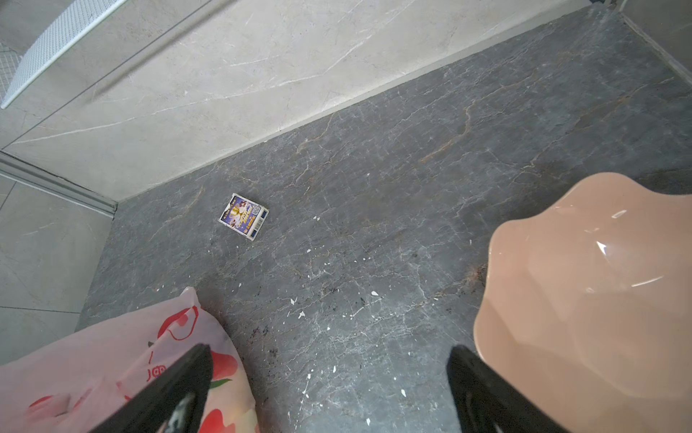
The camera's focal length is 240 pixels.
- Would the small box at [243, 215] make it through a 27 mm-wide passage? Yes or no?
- No
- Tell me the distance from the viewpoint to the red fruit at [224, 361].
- 32.2 cm
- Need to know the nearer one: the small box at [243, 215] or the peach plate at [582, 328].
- The peach plate
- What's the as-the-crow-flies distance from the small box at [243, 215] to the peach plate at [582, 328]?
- 47.2 cm
